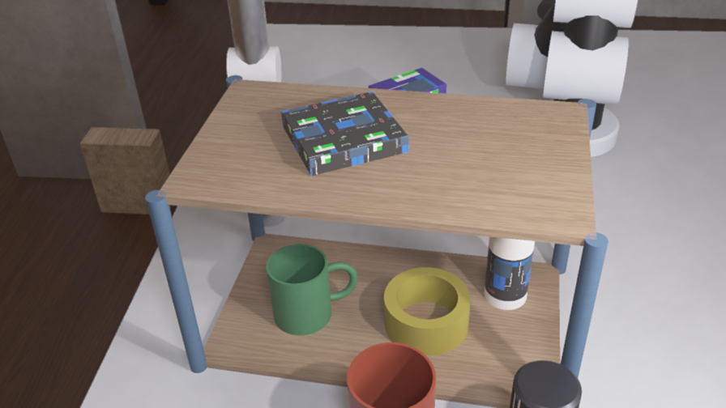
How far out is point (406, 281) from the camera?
0.95 metres

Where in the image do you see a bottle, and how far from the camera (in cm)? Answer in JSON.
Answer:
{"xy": [508, 272], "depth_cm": 93.4}

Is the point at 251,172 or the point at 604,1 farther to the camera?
the point at 604,1

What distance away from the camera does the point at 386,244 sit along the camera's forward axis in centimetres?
109.6

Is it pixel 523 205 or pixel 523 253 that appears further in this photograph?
pixel 523 253

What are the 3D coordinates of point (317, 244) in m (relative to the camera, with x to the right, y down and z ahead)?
(-0.066, 0.059, 1.086)

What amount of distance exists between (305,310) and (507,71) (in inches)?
23.59

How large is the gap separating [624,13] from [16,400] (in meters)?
1.79

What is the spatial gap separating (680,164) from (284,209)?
0.77 metres

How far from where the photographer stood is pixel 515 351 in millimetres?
919

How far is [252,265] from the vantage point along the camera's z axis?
3.462 feet

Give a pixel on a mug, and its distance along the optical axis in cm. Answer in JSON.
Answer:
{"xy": [307, 298], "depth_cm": 91.3}

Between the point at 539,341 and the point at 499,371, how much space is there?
0.237ft

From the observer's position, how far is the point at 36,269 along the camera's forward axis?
7.998ft

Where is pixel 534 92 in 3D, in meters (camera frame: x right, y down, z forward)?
(0.322, -0.209, 1.424)

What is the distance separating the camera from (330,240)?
3.635 ft

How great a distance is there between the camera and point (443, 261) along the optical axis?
41.32 inches

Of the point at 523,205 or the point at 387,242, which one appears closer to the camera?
the point at 523,205

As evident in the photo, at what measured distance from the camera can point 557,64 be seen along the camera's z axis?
118.1cm

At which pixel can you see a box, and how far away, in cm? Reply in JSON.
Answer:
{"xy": [343, 133], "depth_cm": 80.8}
